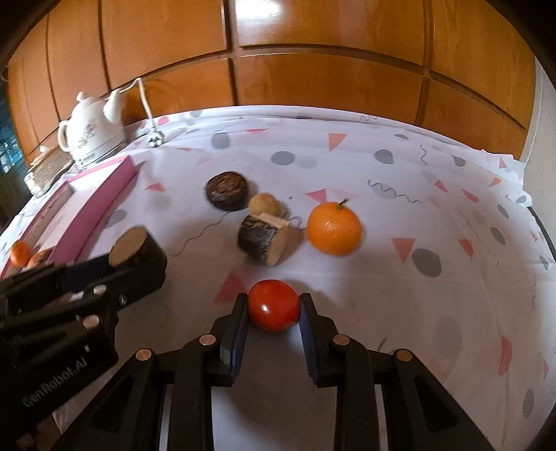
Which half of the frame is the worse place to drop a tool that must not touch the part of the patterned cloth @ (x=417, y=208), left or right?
Right
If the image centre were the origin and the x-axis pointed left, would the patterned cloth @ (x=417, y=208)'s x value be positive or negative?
Negative
